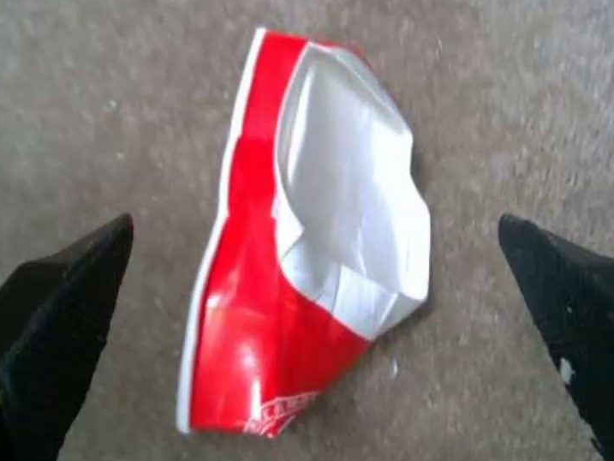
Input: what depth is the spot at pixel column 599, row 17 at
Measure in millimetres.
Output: 244 mm
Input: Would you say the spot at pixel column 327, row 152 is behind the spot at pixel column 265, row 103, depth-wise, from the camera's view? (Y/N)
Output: N
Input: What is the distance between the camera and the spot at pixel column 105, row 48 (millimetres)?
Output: 273 mm
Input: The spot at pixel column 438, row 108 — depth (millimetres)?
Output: 234 mm
